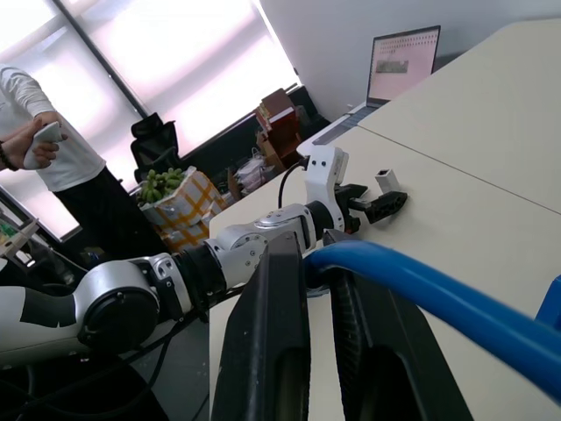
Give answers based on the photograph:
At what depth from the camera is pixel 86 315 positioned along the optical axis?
0.863ft

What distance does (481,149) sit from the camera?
0.444m

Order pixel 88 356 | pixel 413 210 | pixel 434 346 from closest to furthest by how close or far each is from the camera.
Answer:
pixel 434 346 → pixel 88 356 → pixel 413 210

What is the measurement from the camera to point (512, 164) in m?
0.394

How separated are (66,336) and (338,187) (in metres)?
0.311

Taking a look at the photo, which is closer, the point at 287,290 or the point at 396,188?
the point at 287,290

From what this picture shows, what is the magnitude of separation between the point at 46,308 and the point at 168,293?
0.304ft

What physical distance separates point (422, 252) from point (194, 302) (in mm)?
237

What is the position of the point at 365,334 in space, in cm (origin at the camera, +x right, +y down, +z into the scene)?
(1.6, 2.2, 6.1)

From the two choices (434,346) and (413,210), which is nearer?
(434,346)

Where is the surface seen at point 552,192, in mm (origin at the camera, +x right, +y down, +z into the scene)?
(271, -17, 333)

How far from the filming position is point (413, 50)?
1043mm

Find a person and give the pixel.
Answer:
[48, 153]

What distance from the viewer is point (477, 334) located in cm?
4.3

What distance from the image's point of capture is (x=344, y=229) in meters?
0.411

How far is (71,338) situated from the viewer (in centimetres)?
27.0

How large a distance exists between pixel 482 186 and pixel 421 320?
0.390 meters

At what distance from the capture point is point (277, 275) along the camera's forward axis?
7.3 cm
